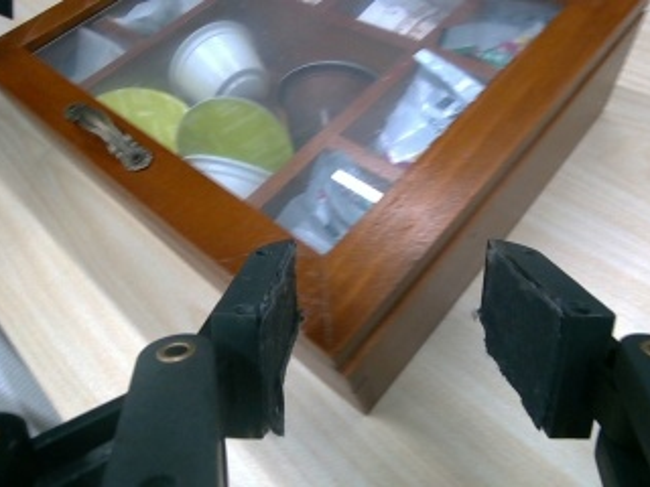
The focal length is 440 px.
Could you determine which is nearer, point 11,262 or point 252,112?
point 252,112

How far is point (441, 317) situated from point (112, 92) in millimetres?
181

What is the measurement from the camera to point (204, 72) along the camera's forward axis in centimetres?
21.7

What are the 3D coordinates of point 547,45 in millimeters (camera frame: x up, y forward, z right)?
(74, 159, 83)

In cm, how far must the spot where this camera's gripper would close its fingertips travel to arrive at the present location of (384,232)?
2.0

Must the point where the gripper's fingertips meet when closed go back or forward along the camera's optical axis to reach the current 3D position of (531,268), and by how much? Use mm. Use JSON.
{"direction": "back", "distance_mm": 31}

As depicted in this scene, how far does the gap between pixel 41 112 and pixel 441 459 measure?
214 millimetres

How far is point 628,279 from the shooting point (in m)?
0.169

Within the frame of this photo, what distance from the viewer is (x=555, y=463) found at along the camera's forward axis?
14.1 centimetres

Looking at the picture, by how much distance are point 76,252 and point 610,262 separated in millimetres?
252

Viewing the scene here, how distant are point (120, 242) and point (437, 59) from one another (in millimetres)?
176

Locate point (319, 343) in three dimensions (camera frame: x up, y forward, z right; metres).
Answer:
(-0.026, 0.116, -0.001)

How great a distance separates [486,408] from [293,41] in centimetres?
18.1

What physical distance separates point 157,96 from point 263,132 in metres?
0.063

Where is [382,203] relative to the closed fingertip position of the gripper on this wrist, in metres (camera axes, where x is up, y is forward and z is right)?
(0.019, 0.023, 0.002)

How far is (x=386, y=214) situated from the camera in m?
0.132

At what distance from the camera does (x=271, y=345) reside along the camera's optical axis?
0.076m

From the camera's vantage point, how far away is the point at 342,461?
15.5 cm

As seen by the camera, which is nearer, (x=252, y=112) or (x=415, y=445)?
(x=415, y=445)

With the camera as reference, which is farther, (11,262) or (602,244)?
(11,262)

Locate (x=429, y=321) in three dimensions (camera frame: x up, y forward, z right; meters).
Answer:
(-0.028, 0.159, 0.038)

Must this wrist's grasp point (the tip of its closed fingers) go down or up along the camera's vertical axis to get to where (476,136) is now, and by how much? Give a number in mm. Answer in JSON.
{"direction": "up", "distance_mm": 41}

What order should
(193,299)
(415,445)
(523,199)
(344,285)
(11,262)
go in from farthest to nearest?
1. (11,262)
2. (193,299)
3. (523,199)
4. (415,445)
5. (344,285)

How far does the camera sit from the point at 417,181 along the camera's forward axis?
136mm

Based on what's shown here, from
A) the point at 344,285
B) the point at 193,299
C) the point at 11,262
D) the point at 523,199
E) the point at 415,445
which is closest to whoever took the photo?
the point at 344,285

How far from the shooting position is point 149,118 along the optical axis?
0.197m

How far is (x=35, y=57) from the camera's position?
0.736 feet
